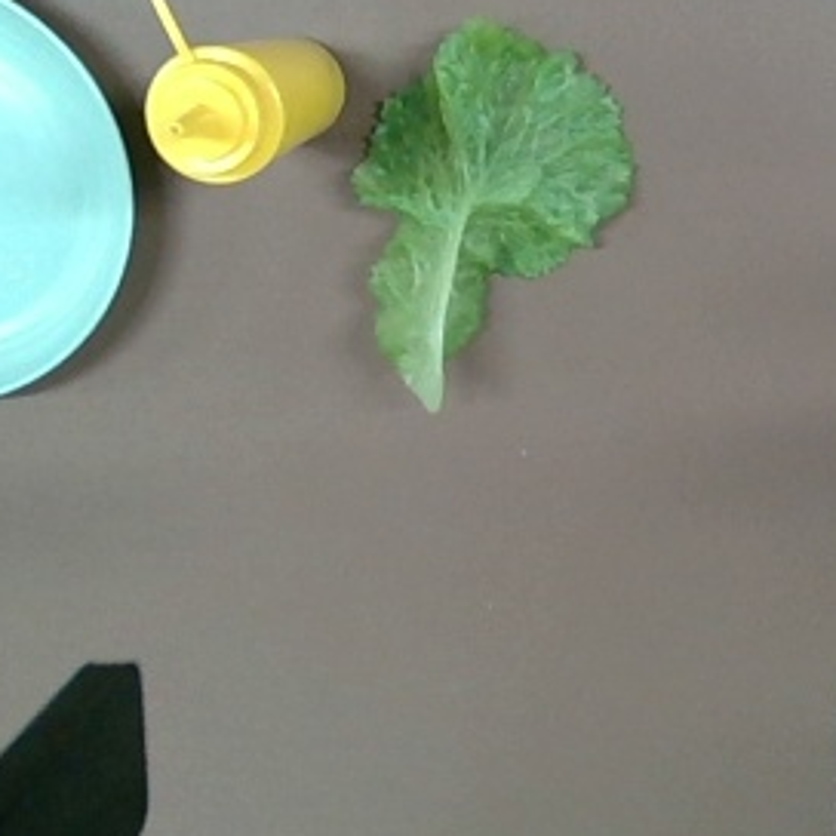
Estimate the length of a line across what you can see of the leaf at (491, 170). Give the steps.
Physical span ≈ 13.8 cm
Edges: (375, 293), (584, 72)
Span in pixels = √((584 - 375)² + (293 - 72)²) = 304 px
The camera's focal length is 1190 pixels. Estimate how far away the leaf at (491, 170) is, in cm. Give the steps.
Depth = focal length × physical span / span in pixels = 1190 × 13.8 / 304 = 54.0 cm
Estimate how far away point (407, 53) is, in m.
0.544
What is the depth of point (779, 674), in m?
0.610
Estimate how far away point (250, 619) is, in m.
0.596
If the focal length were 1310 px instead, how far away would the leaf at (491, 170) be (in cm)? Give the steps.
Depth = focal length × physical span / span in pixels = 1310 × 13.8 / 304 = 59.5 cm
